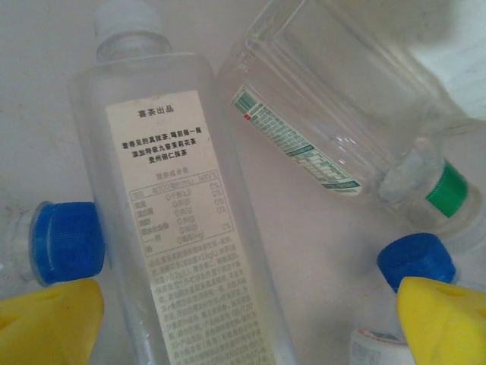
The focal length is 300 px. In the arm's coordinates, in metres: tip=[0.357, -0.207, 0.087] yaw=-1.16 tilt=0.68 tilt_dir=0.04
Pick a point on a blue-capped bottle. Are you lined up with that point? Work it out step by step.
Blue-capped bottle: pixel (51, 245)
Going straight down, the gripper lands at: (241, 288)
Offset right in the picture ≈ -0.064 m
Offset up in the picture ≈ 0.015 m
Picture right, in the arm's axes = (cos(yaw), sin(yaw)) = (cos(-1.16), sin(-1.16)) = (0.399, -0.917)
Picture up, in the arm's axes = (-sin(yaw), cos(yaw)) = (0.917, 0.399)
Move = offset right × picture right + offset up × picture up = -0.064 × (0.399, -0.917) + 0.015 × (0.917, 0.399) = (-0.012, 0.065) m
Target = tip + move = (0.357, -0.207) + (-0.012, 0.065) = (0.345, -0.142) m
Length of the move = √((-0.012)² + 0.065²) = 0.066 m
Lined up (within 0.02 m)? 0.066 ≥ 0.02, so no
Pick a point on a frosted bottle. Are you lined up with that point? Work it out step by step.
Frosted bottle: pixel (186, 254)
Going straight down, the gripper lands at: (241, 288)
Offset right in the picture ≈ -0.019 m
Offset up in the picture ≈ 0.012 m
Picture right, in the arm's axes = (cos(yaw), sin(yaw)) = (cos(-1.16), sin(-1.16)) = (0.399, -0.917)
Picture up, in the arm's axes = (-sin(yaw), cos(yaw)) = (0.917, 0.399)
Move = offset right × picture right + offset up × picture up = -0.019 × (0.399, -0.917) + 0.012 × (0.917, 0.399) = (0.003, 0.022) m
Target = tip + move = (0.357, -0.207) + (0.003, 0.022) = (0.360, -0.185) m
Length of the move = √(0.003² + 0.022²) = 0.022 m
Lined up (within 0.02 m)? 0.022 ≥ 0.02, so no
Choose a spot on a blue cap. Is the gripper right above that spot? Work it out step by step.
Blue cap: pixel (419, 255)
Going straight down, the gripper lands at: (241, 288)
Offset right in the picture ≈ 0.094 m
Offset up in the picture ≈ 0.007 m
Picture right, in the arm's axes = (cos(yaw), sin(yaw)) = (cos(-1.16), sin(-1.16)) = (0.399, -0.917)
Picture up, in the arm's axes = (-sin(yaw), cos(yaw)) = (0.917, 0.399)
Move = offset right × picture right + offset up × picture up = 0.094 × (0.399, -0.917) + 0.007 × (0.917, 0.399) = (0.044, -0.083) m
Target = tip + move = (0.357, -0.207) + (0.044, -0.083) = (0.401, -0.290) m
Length of the move = √(0.044² + (-0.083)²) = 0.094 m
Lined up (within 0.02 m)? 0.094 ≥ 0.02, so no
